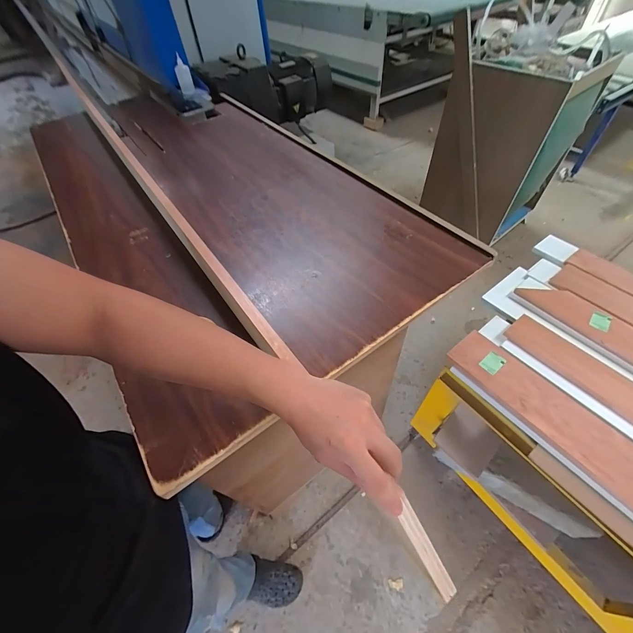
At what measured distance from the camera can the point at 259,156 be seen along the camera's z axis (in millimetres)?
925

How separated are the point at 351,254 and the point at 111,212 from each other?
659mm

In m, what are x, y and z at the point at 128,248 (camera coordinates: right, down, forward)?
(-0.448, -0.163, 0.724)

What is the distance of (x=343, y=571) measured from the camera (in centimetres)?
103.1

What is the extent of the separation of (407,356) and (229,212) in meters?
1.105

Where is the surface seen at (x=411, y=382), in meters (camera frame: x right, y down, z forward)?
(0.447, 0.308, 1.423)

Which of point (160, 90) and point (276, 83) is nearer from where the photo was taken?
point (160, 90)

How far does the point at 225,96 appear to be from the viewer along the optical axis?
1.342 m

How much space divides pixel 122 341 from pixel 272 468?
61.7 cm

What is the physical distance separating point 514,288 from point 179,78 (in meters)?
1.476

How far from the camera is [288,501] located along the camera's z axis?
3.810 feet

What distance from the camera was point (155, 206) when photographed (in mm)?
821

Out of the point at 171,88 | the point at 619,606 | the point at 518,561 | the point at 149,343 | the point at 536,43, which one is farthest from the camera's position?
the point at 536,43

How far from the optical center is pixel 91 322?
0.281m

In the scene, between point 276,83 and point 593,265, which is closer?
point 593,265

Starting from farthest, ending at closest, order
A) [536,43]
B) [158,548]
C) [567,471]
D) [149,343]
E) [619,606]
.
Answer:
[536,43] > [619,606] > [567,471] > [158,548] > [149,343]

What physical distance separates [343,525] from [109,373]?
1349 millimetres

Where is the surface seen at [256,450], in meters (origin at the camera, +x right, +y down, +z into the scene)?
(-0.134, 0.301, 0.680)

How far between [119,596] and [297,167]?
3.058 feet

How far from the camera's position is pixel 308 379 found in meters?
0.320

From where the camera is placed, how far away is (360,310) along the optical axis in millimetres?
551

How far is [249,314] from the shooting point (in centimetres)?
42.8

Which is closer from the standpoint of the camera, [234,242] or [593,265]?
[234,242]
